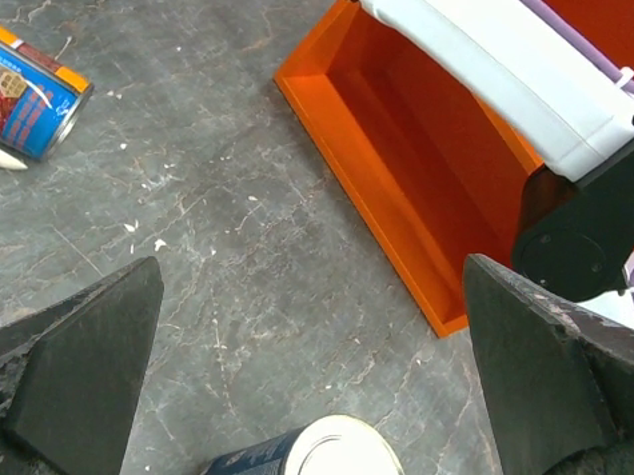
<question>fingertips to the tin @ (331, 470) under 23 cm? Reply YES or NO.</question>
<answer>YES.</answer>
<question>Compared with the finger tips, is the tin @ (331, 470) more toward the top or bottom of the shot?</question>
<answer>Bottom.</answer>
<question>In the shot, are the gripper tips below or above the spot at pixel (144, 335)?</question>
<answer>Above.</answer>
